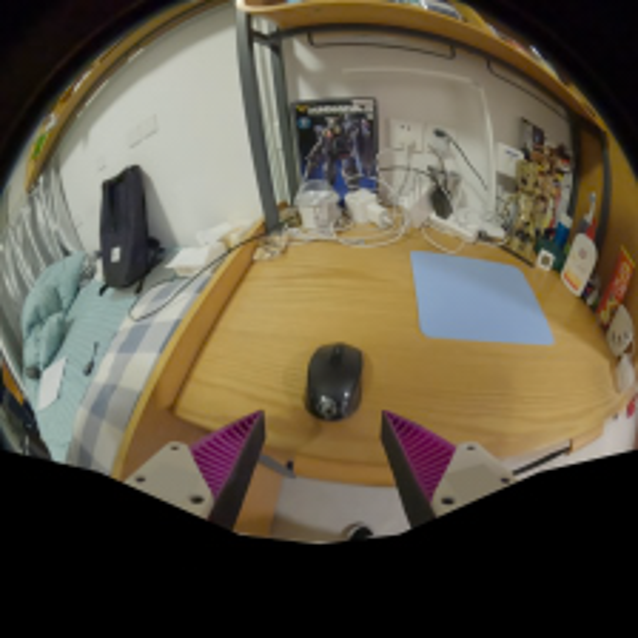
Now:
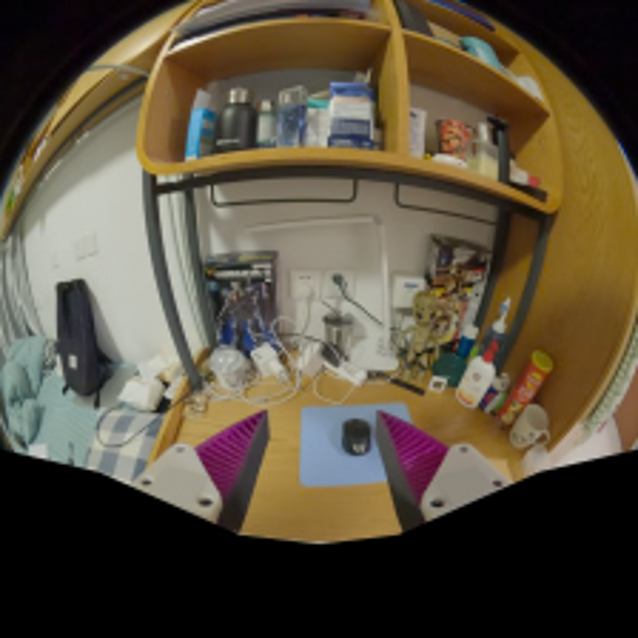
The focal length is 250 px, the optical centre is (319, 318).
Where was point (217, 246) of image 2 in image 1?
[307, 94]
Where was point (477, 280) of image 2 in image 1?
[565, 171]
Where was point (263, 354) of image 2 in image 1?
[360, 196]
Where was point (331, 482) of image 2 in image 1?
[462, 335]
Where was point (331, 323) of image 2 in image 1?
[437, 172]
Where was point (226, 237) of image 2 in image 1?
[316, 87]
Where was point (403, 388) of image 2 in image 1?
[513, 256]
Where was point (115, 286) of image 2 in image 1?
[176, 157]
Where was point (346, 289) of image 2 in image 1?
[448, 145]
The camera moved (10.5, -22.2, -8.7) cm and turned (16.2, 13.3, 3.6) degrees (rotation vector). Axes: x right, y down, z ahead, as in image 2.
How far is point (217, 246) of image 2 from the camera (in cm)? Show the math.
In image 1: (307, 94)
Lens distortion: too large to triangulate
Depth by eye: about 63.7 cm
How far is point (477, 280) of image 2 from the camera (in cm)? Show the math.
In image 1: (565, 171)
Lens distortion: too large to triangulate
Depth by eye: about 61.3 cm
